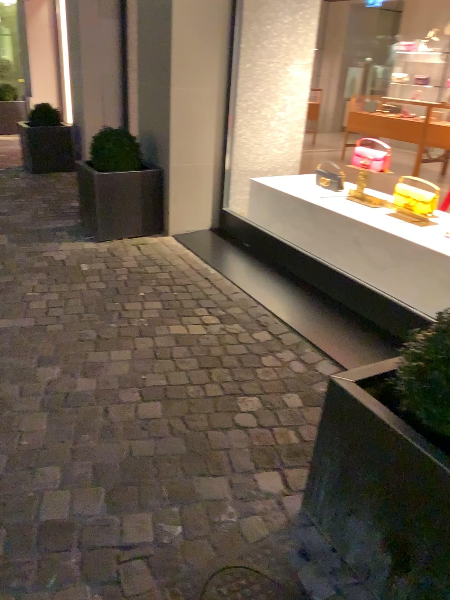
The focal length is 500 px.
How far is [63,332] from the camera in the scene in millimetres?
2455

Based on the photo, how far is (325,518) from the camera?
1463 mm

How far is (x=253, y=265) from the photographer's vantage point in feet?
11.4

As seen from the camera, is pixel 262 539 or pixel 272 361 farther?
pixel 272 361

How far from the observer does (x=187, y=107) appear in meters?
3.63

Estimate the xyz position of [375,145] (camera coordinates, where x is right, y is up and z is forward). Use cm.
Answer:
(101, 99, 333)

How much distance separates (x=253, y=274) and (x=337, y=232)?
23.8 inches

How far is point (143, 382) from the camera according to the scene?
213 cm

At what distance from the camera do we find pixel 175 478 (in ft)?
5.42

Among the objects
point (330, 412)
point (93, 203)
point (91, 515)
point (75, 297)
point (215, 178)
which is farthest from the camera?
point (215, 178)

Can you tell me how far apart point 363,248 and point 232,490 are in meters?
1.80

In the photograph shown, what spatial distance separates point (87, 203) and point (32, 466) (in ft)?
7.91

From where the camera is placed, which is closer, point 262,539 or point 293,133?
point 262,539

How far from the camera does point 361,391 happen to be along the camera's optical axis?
4.52ft

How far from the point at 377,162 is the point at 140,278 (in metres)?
1.73

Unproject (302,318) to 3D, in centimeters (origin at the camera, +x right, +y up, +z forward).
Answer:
(43, -14, 275)

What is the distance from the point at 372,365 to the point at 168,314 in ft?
4.83

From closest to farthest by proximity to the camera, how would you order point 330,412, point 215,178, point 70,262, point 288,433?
point 330,412 < point 288,433 < point 70,262 < point 215,178

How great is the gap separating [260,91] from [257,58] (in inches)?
9.1

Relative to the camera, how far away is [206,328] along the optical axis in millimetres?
2625

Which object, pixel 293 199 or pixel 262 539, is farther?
pixel 293 199

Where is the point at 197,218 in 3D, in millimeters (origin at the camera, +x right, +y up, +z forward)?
(-220, 610, 4016)

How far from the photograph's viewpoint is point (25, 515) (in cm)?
146
